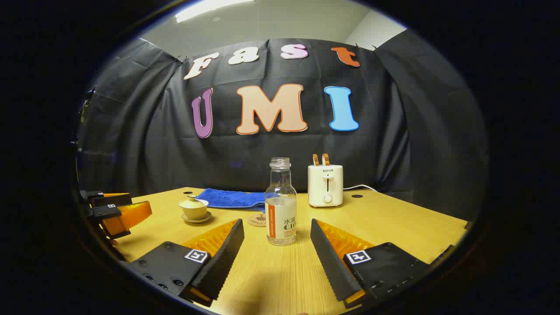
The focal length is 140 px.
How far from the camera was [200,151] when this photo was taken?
2.229 ft

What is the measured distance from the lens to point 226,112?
0.639 m

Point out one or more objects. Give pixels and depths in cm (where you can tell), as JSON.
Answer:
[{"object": "white toaster", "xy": [324, 185], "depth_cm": 40.2}, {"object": "clear uncapped water bottle", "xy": [281, 202]}, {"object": "teacup", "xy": [194, 207], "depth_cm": 27.8}]

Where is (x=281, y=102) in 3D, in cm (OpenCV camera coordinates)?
(0.5, -30.9, 59.4)

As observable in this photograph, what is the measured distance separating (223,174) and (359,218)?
645 mm

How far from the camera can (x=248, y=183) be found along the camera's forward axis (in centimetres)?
66.9

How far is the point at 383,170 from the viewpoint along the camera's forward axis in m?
0.539

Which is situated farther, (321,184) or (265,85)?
(265,85)

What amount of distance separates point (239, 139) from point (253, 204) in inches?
14.76

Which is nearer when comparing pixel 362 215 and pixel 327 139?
pixel 362 215

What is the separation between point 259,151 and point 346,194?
450mm

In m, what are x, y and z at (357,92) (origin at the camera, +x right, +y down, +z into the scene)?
(0.390, -0.396, 0.547)

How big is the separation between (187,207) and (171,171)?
551 millimetres

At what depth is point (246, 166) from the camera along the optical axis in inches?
25.85

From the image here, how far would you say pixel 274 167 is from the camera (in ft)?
0.681

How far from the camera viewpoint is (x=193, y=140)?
0.667 m

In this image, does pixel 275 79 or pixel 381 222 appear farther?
pixel 275 79

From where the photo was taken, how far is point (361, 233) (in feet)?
0.702
